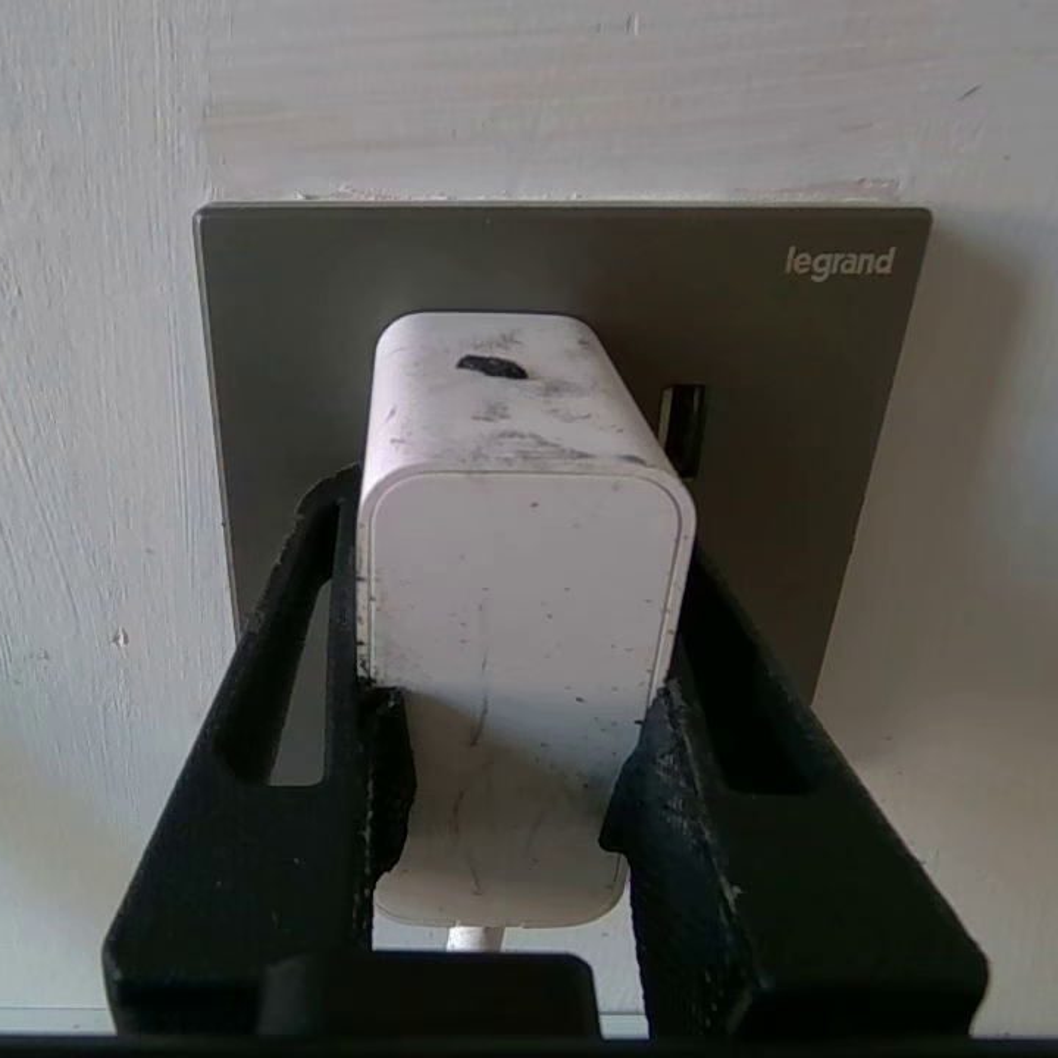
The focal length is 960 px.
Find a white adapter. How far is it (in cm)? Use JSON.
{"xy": [526, 509], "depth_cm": 8.4}
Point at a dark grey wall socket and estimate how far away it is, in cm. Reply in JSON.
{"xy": [742, 299], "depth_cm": 11.5}
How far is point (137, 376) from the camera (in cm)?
13.0
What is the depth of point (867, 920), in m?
0.066
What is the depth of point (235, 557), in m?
0.133
